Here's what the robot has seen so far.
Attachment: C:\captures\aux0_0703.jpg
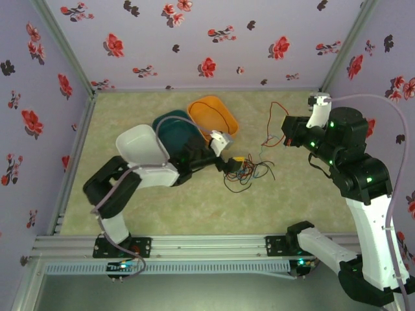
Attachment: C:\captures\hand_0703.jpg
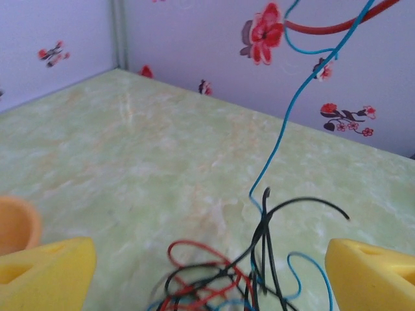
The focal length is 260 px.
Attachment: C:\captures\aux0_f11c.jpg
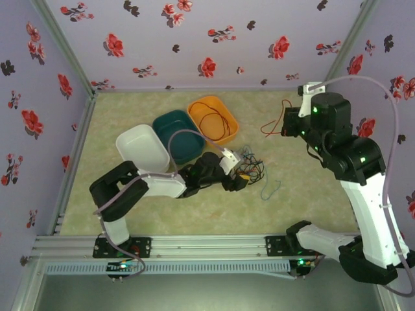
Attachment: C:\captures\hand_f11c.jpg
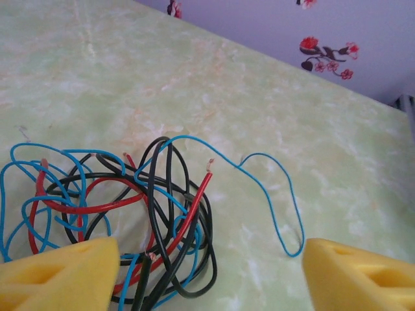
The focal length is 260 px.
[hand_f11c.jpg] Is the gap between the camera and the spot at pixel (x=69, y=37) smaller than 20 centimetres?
no
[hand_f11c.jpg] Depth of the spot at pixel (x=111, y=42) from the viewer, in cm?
around 37.9 centimetres
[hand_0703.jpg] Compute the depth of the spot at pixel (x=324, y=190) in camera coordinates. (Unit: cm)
around 36.7 centimetres
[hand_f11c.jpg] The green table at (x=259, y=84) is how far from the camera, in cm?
around 38.4 centimetres
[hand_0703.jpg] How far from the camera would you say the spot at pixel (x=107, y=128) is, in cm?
around 42.7 centimetres
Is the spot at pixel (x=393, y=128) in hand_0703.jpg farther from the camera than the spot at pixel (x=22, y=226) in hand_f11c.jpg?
yes
